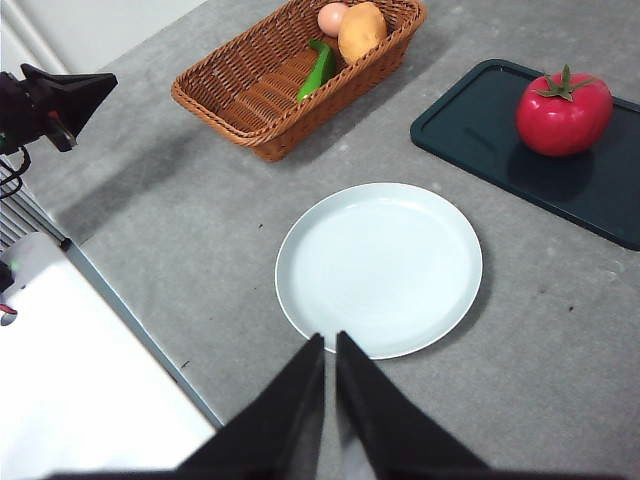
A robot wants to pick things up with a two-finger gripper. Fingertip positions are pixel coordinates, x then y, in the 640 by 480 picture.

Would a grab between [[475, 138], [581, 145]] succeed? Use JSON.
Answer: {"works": false, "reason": "slips"}

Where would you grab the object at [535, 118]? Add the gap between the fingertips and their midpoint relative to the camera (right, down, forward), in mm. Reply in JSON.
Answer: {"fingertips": [[510, 111], [615, 123]], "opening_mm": 90, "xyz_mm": [217, -114, 423]}

